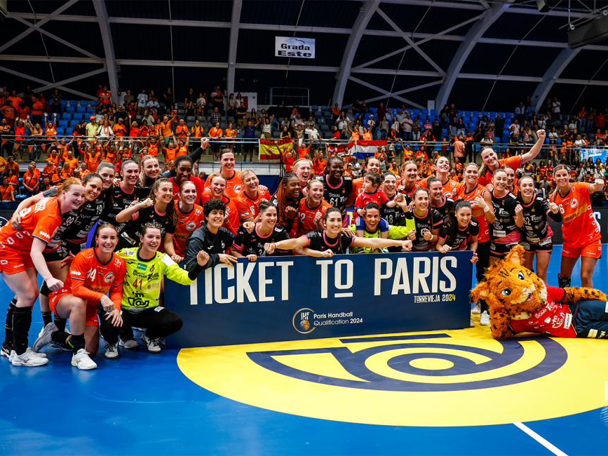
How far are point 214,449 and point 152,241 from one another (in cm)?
281

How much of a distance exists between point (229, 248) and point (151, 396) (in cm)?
232

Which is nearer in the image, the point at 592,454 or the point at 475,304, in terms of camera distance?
the point at 592,454

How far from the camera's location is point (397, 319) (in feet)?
22.2

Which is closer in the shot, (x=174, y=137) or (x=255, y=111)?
(x=174, y=137)

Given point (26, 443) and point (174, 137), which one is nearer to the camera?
point (26, 443)

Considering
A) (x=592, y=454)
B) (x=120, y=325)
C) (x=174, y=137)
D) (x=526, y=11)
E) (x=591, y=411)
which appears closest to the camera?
(x=592, y=454)

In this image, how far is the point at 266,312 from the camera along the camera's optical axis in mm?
6353

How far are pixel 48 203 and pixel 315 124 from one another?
21.1 m

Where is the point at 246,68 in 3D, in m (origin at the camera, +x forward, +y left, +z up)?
(25.89, 2.91, 8.09)

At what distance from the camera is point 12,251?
571 centimetres

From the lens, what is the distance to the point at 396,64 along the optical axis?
27.5m

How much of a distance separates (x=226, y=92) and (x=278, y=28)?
422 cm

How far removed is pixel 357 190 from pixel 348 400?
4.11m

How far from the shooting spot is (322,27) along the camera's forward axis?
24814mm

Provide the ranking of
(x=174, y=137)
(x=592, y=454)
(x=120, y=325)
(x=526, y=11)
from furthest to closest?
(x=526, y=11) → (x=174, y=137) → (x=120, y=325) → (x=592, y=454)

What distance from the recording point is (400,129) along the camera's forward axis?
25.7m

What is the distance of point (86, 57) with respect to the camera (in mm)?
25086

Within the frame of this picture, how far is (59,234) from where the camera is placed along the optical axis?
239 inches

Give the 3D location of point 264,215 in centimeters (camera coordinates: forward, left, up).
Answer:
(634, 49, 16)

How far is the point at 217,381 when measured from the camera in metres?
5.14

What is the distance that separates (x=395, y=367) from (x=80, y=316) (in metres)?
3.49

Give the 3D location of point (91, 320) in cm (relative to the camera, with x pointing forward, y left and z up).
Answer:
(597, 246, -108)
